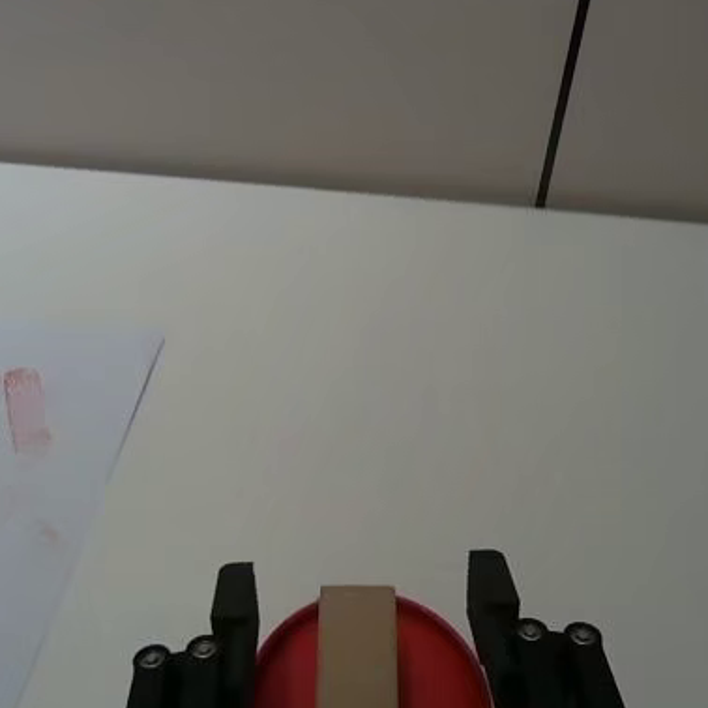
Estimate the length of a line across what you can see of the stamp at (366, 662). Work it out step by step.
Real size ≈ 1.7 cm
Edge pixels: (317, 662), (396, 662)
Size in the image = 396 - 317 = 79 px
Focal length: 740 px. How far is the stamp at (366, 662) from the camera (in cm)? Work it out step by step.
Depth = focal length · real size / size in the image = 740 · 1.7 / 79 = 15.9 cm
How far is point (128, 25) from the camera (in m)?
0.320
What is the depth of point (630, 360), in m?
0.276
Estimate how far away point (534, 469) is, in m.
0.245
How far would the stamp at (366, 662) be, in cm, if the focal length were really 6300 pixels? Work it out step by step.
Depth = focal length · real size / size in the image = 6300 · 1.7 / 79 = 135.6 cm
